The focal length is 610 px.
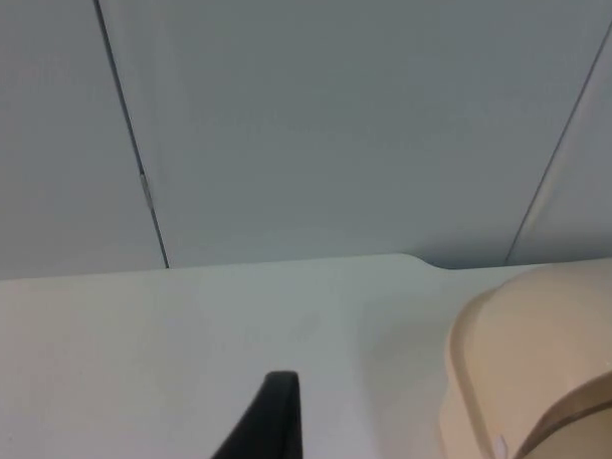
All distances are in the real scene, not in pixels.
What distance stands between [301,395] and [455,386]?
179 mm

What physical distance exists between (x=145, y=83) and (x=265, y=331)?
27.7cm

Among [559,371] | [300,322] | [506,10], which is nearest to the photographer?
[559,371]

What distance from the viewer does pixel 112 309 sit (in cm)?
65.4

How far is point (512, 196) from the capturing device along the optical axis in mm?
655

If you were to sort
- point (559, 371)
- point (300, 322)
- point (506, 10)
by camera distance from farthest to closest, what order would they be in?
point (300, 322), point (506, 10), point (559, 371)

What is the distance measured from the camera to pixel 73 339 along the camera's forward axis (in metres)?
0.629

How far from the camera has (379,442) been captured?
0.563 meters

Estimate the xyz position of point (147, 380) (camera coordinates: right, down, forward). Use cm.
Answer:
(-15.4, 14.6, 60.0)

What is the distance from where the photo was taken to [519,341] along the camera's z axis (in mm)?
404

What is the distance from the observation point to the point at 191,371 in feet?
1.994

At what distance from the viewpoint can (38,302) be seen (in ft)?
2.161

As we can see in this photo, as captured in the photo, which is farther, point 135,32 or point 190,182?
point 190,182

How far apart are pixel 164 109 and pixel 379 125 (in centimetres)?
18.8

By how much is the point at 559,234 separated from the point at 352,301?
0.853ft

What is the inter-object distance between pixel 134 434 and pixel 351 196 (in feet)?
1.003

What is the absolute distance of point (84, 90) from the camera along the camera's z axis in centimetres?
49.7

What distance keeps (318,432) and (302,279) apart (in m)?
0.177

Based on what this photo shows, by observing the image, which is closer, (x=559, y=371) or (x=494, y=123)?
(x=559, y=371)

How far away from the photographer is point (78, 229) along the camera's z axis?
624 millimetres

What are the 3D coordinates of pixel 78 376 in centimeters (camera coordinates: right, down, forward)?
(-22.0, 14.2, 60.3)

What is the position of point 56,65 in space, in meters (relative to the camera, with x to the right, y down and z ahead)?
(-0.189, -0.124, 0.477)

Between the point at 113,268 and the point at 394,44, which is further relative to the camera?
the point at 113,268
